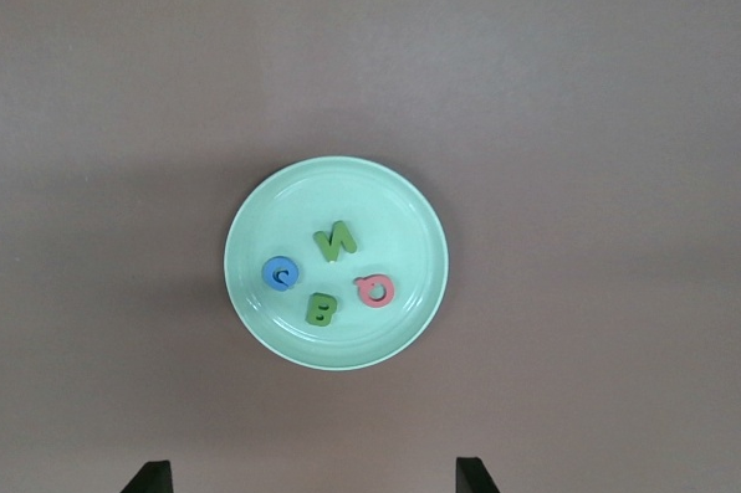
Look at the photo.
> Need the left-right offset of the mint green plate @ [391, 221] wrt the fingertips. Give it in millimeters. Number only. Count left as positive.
-54
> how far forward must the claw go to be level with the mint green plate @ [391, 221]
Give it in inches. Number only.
11.1
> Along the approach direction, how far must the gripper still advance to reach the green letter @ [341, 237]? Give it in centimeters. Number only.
28.2
